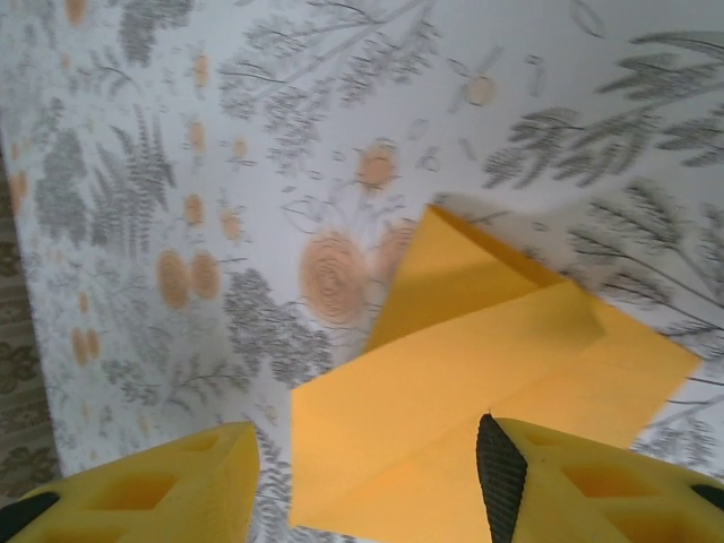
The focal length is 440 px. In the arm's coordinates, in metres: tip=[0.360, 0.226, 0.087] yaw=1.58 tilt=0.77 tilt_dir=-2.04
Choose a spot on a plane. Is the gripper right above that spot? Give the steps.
Plane: pixel (475, 373)
Going straight down, the gripper lands at: (483, 372)
Offset right in the picture ≈ -0.003 m
Offset up in the picture ≈ -0.001 m
Picture right, in the arm's axes = (cos(yaw), sin(yaw)) = (cos(1.58), sin(1.58)) = (-0.009, 1.000)
Picture up, in the arm's axes = (-sin(yaw), cos(yaw)) = (-1.000, -0.009)
Move = offset right · picture right + offset up · picture up = -0.003 · (-0.009, 1.000) + (-0.001) · (-1.000, -0.009) = (0.001, -0.003) m
Goal = tip + move = (0.360, 0.226) + (0.001, -0.003) = (0.361, 0.223) m
Length of the move = √(0.001² + (-0.003)²) = 0.003 m
Lined up (within 0.02 m)? 0.003 < 0.02, so yes
